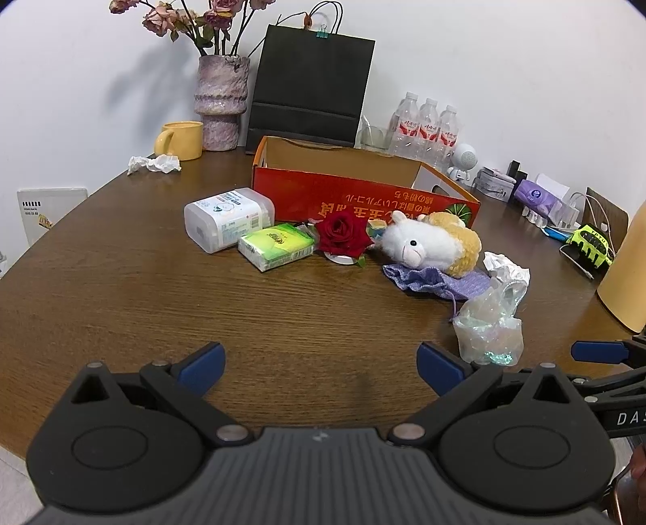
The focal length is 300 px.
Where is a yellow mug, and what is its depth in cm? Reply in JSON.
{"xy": [180, 139], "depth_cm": 54.2}
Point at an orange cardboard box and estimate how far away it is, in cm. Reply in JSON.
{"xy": [308, 179], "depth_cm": 35.6}
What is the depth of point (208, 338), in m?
0.213
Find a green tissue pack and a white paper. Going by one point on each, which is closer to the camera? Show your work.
Green tissue pack: pixel (279, 245), depth ≈ 30.0 cm
White paper: pixel (164, 162), depth ≈ 50.4 cm
Compare the depths: 30.0 < 50.4
Answer: green tissue pack
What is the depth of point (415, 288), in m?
0.294
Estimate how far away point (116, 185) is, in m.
0.423
